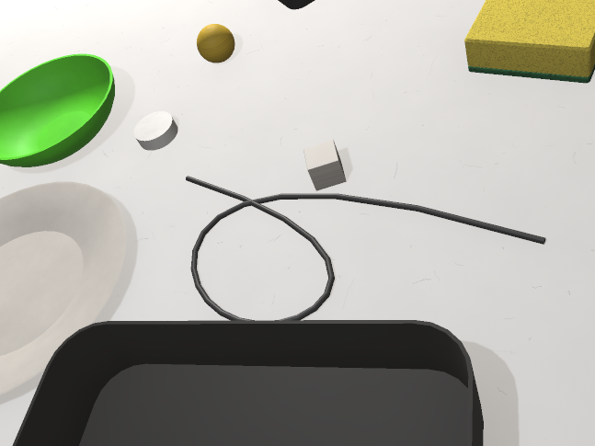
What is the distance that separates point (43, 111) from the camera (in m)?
0.80

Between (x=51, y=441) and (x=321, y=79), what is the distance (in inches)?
16.65

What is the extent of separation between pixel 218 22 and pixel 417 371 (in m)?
0.54

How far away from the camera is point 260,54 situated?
2.494 feet

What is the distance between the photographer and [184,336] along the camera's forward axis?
1.591ft

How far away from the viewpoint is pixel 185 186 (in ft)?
2.16

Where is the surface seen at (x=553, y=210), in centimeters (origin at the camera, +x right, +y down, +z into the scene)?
(19.6, -1.0, 51.5)

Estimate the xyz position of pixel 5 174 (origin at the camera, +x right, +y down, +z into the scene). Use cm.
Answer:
(-32.7, -5.5, 76.2)

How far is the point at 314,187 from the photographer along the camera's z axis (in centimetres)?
59.8

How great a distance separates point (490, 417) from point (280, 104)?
1.271 feet

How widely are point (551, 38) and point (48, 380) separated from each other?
48.8cm

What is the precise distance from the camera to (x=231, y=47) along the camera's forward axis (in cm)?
75.3

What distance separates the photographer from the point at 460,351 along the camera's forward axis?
1.323 ft

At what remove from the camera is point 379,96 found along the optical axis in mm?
657

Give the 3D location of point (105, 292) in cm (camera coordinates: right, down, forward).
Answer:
(-16.3, 5.9, 57.7)

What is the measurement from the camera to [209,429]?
0.48 metres

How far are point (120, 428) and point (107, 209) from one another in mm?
222
